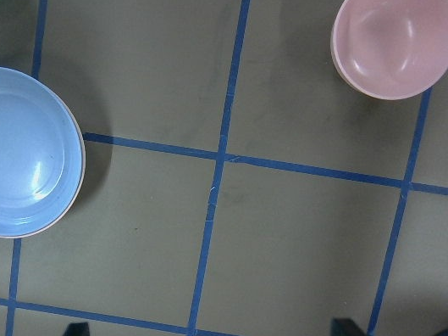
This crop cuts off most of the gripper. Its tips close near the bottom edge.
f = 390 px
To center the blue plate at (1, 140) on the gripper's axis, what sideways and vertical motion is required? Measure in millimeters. Left 237mm and up 79mm
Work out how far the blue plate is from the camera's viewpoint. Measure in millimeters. Roughly 497mm
